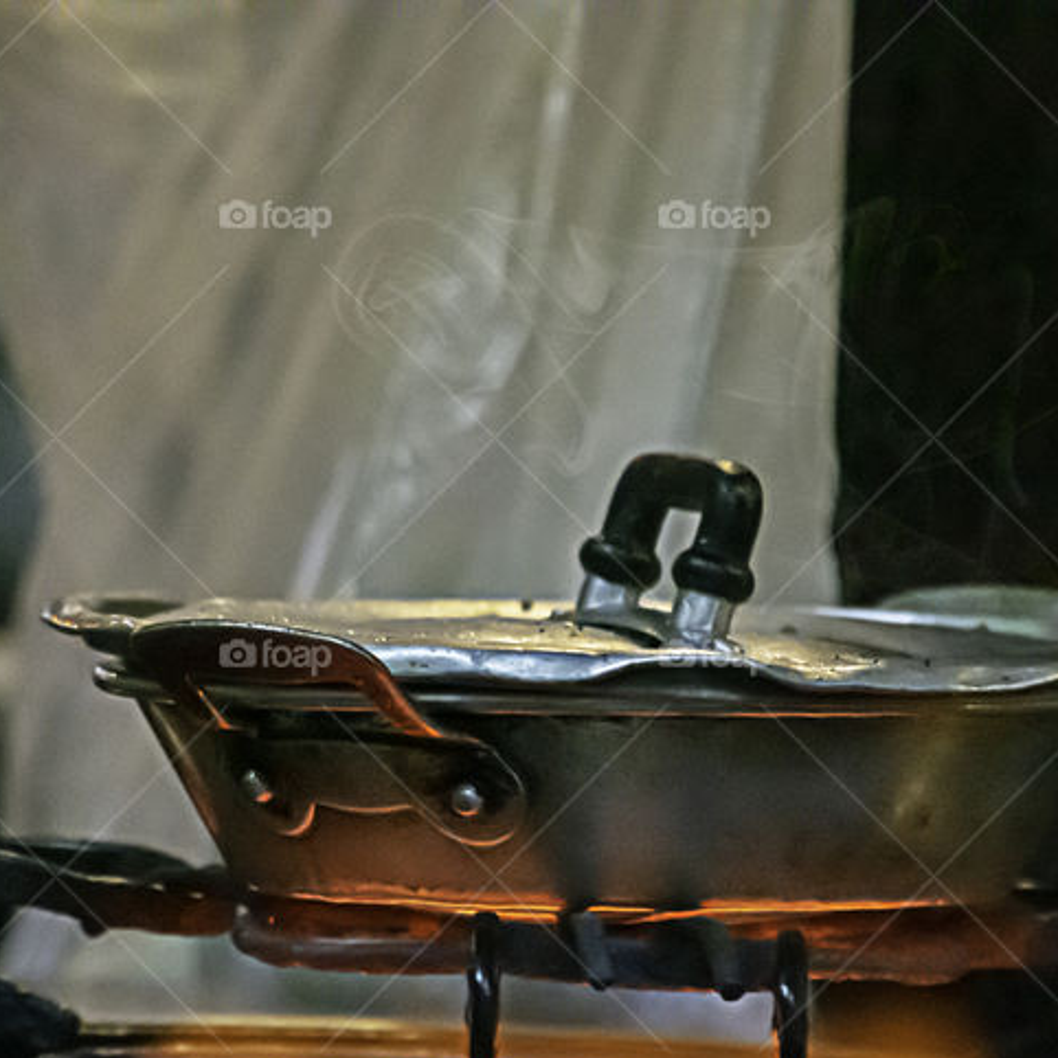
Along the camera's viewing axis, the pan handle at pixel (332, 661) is 588mm out.
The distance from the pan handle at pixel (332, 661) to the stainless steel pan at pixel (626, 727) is 56mm.
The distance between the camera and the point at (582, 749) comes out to 607mm.
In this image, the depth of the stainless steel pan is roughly 605mm.
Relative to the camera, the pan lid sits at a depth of 642mm.
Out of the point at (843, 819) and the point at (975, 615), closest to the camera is the point at (843, 819).
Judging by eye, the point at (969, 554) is 737mm from the camera.
